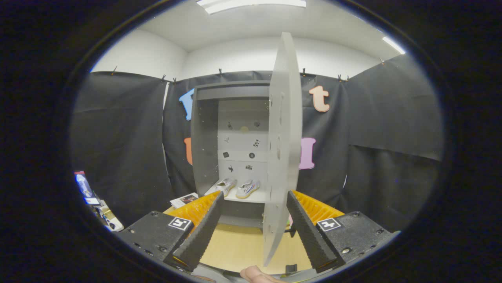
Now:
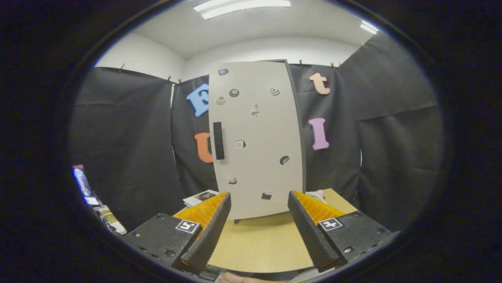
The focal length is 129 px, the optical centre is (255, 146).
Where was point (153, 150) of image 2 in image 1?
[145, 152]
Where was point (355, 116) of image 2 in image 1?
[350, 138]
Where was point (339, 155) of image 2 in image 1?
[323, 174]
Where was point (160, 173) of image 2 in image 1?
[151, 174]
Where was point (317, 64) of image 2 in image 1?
[322, 75]
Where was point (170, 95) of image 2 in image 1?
[163, 95]
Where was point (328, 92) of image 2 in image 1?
[326, 109]
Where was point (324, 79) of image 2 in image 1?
[325, 94]
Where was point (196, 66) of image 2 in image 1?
[197, 61]
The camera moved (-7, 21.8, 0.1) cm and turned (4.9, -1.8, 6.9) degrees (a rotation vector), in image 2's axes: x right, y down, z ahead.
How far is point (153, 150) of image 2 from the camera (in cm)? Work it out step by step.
In image 1: (145, 152)
Lens distortion: too large to triangulate
Estimated depth ≈ 89.2 cm
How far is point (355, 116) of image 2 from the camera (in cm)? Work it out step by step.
In image 1: (350, 138)
Lens distortion: too large to triangulate
Estimated depth ≈ 88.4 cm
